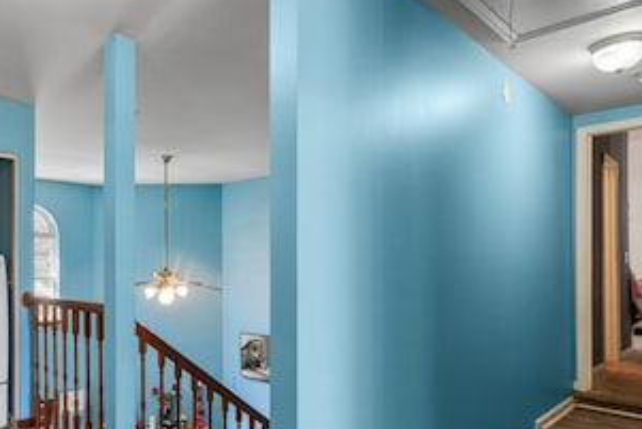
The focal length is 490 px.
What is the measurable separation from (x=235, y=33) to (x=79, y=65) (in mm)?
995

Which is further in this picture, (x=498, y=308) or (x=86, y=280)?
(x=86, y=280)

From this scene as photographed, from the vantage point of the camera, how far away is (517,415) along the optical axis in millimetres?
3401

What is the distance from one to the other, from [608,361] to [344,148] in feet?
16.4

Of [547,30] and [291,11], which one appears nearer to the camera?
[291,11]

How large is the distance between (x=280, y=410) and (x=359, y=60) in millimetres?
1316

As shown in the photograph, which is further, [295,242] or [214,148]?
[214,148]

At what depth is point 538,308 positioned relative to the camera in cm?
385

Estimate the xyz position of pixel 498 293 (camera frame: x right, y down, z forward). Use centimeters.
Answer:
(94, 48, 321)

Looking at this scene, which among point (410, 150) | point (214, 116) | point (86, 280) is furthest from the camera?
point (86, 280)

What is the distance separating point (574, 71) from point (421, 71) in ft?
5.57

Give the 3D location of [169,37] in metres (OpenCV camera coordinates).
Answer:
(-0.83, -0.94, 2.58)

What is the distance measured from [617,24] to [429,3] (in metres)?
1.08

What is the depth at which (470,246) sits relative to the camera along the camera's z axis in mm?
2871

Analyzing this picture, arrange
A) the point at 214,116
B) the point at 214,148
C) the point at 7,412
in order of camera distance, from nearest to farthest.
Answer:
the point at 7,412, the point at 214,116, the point at 214,148

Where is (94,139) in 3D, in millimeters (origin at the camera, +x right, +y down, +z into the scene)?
(-2167, -728, 4345)

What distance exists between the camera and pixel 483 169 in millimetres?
3077

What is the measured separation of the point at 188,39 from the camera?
8.65ft

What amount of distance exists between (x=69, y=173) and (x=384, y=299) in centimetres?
521

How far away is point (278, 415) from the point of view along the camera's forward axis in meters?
1.64

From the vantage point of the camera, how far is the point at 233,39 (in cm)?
270

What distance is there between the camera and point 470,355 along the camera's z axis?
9.26ft

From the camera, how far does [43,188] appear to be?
6077 mm
